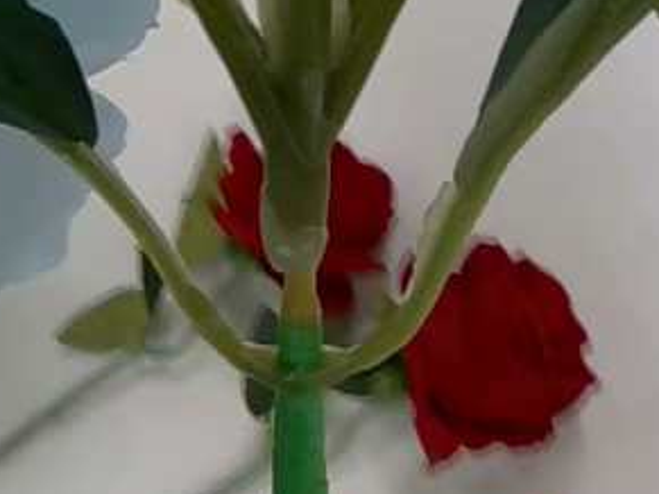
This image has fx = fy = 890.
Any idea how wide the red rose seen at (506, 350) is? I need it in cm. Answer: I'd put it at 7.1 cm.
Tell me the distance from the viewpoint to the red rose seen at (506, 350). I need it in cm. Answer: It's 32.8 cm away.
